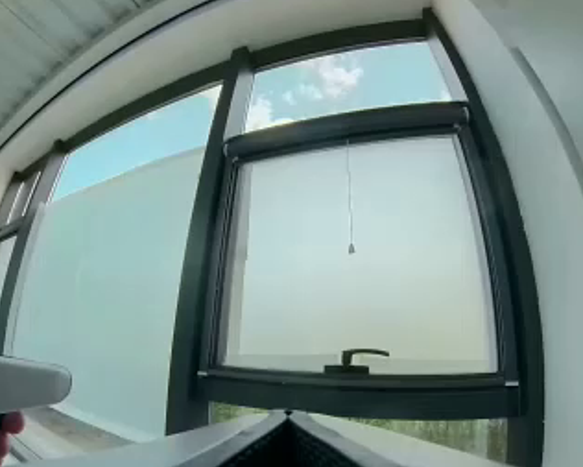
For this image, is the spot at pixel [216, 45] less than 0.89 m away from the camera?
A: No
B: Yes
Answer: A
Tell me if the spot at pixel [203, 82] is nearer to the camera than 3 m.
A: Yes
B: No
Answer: A
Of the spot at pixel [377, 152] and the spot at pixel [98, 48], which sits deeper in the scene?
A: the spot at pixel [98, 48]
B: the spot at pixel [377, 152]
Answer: A
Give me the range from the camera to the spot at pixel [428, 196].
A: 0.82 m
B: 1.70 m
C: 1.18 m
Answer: A
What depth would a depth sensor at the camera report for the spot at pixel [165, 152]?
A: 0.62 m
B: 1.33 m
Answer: B
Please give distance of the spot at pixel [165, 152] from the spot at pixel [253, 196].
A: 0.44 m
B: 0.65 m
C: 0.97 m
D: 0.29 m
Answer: B
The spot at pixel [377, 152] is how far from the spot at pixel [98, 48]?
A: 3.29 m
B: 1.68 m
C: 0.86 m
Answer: B
